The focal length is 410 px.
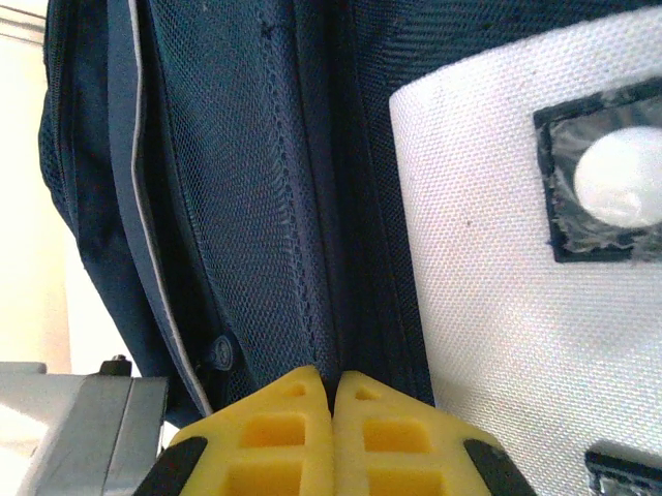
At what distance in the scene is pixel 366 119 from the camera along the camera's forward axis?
0.099 metres

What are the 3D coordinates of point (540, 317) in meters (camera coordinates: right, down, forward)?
(0.042, 0.014, 0.081)

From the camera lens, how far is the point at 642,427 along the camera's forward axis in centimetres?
7.4

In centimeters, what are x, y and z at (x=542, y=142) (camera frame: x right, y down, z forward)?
(3.9, -1.9, 7.4)

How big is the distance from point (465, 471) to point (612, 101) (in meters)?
0.062

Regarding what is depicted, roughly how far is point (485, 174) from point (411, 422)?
50 millimetres

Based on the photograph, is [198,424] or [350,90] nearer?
[198,424]

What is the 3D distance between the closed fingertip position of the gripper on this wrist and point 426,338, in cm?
2.7

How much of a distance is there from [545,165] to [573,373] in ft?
0.134

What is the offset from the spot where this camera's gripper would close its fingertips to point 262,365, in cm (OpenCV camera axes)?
(-2.0, -0.2, 1.7)

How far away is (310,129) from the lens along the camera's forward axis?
0.088 meters

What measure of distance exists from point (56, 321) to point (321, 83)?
667 mm

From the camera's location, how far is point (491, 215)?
0.083 meters

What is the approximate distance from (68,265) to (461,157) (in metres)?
0.611

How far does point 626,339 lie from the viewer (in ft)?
0.240

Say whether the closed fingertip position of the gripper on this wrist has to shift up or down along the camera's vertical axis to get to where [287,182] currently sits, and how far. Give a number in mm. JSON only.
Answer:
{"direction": "up", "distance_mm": 48}

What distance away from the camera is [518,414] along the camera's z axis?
0.088m

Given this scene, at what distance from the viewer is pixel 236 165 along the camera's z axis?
0.106 meters

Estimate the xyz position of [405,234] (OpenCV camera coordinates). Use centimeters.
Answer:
(1.9, -0.3, 9.9)

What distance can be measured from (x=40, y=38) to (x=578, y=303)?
70.7 centimetres

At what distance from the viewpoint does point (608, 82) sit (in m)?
0.067

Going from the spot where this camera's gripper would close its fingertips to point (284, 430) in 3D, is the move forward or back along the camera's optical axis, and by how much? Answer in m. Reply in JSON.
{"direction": "back", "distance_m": 0.022}

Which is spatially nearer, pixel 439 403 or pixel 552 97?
pixel 552 97

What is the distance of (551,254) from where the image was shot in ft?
0.255

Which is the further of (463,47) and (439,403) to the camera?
(439,403)
